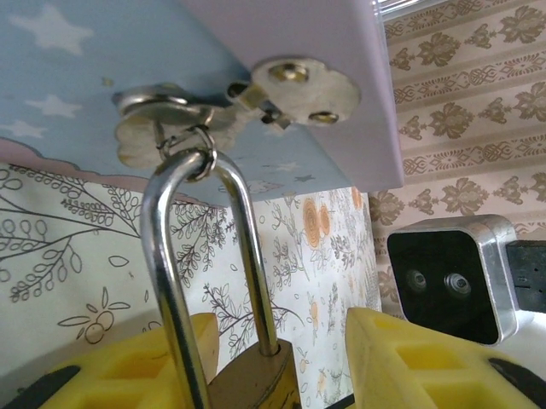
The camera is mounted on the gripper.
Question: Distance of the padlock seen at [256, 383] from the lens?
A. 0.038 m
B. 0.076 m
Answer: B

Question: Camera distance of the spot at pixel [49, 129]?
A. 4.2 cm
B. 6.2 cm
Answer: B

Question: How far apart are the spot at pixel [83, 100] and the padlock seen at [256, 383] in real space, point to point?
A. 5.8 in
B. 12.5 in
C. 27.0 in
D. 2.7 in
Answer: D

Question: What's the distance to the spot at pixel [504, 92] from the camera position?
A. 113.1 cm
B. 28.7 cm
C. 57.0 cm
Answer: C

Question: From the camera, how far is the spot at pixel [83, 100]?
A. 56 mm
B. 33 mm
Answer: A

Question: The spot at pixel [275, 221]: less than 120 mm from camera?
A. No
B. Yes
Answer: A

